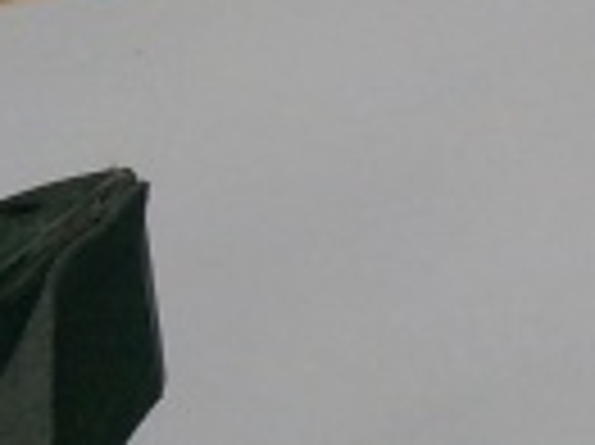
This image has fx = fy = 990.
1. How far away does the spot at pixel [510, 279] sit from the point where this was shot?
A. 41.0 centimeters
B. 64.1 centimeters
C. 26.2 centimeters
C
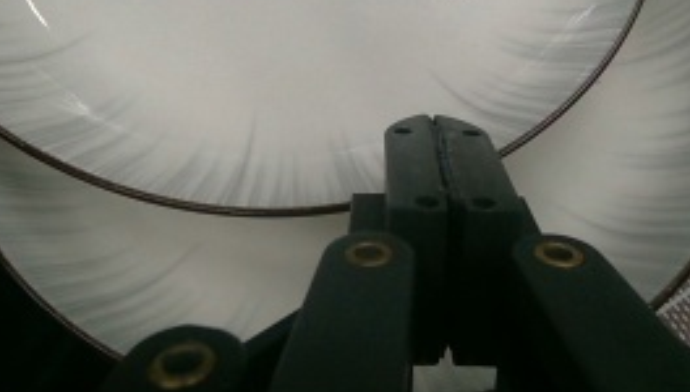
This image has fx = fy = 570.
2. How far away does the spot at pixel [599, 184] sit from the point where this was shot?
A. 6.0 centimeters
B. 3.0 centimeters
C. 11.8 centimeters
C
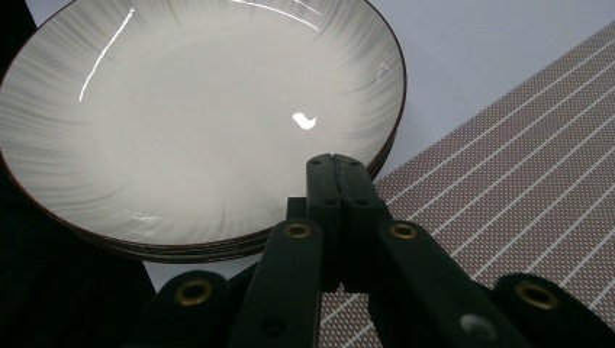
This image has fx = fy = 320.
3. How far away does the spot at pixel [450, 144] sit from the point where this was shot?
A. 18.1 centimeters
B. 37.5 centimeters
A
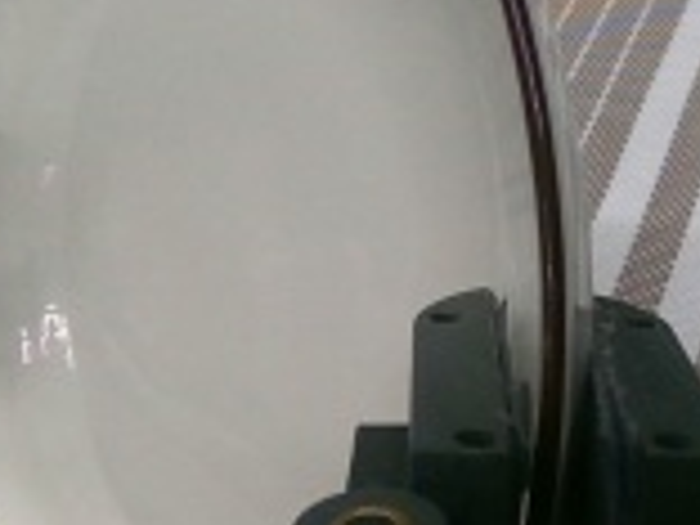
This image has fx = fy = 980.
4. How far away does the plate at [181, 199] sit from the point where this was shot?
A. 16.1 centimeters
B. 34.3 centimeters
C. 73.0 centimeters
A
